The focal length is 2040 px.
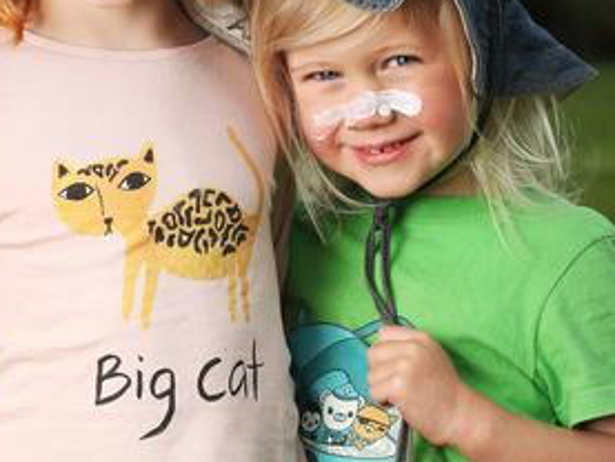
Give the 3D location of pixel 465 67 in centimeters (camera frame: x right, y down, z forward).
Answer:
(24, -25, 317)

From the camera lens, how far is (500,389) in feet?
10.4

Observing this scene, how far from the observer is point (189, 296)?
3079 mm

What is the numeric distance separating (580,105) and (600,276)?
29.1 metres

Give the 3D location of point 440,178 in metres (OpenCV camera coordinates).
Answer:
(0.21, -0.08, 3.29)

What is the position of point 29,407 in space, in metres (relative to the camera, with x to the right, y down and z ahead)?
(-0.42, 0.27, 3.07)

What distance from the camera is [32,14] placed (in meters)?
3.27

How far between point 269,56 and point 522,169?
44cm

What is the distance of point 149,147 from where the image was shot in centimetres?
311

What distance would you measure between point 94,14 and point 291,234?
50 cm

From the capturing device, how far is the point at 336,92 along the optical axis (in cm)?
319

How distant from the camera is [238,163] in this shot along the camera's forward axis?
3.20 m

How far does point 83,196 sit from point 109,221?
6 centimetres

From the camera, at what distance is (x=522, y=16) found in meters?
3.27

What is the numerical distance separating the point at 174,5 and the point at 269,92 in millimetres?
235

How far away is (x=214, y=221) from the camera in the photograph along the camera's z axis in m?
3.14

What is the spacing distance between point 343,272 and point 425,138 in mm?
270

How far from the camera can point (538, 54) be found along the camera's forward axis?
330 centimetres
